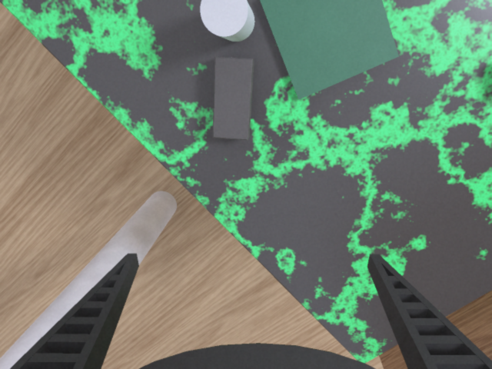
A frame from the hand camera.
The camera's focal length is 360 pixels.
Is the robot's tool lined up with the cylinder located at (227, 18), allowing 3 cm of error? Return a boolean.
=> false
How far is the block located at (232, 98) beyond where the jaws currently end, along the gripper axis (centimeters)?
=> 20.9 cm
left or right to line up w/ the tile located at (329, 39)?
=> right
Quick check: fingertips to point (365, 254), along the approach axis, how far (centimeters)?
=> 19.6 cm
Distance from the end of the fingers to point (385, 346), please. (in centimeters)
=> 36.6 cm
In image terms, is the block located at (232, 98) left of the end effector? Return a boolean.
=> true
